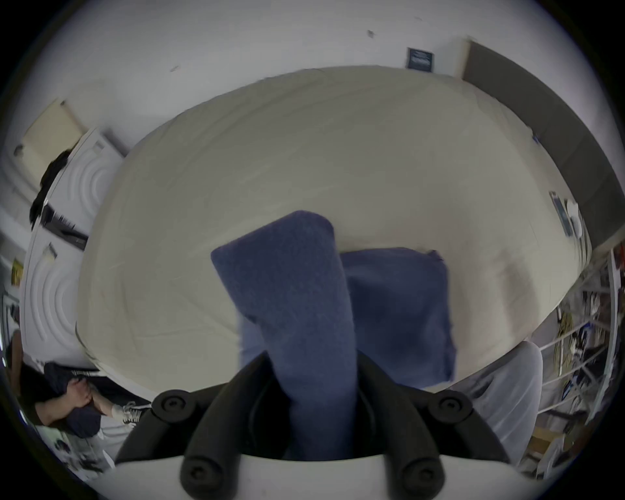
how far behind the spot at pixel (160, 345), depth-wise, is the spot at pixel (333, 112)? Round it. Reply in plain English.
Seen from the camera, the spot at pixel (333, 112) lies further off than the spot at pixel (160, 345) by about 5 inches.
what is distance of the spot at pixel (174, 197) to the camera
Round it. Reply in plain English.
Relative to the camera, the spot at pixel (174, 197) sits at a depth of 12 inches.
distance the spot at pixel (174, 197) and the spot at pixel (160, 345)
Round it. Reply in plain English.
The actual distance between the spot at pixel (174, 197) and the spot at pixel (160, 345) is close to 11 inches.
In three-dimensional space, how far apart are the spot at pixel (170, 350) and the spot at pixel (427, 148)? Round it. Reply in plain English.
Between the spot at pixel (170, 350) and the spot at pixel (427, 148), the distance is 22 inches.
Q: distance between the spot at pixel (259, 223) and the spot at pixel (193, 326)? Round it. Reply in plain English.
The real-world distance between the spot at pixel (259, 223) and the spot at pixel (193, 326) is approximately 7 inches.
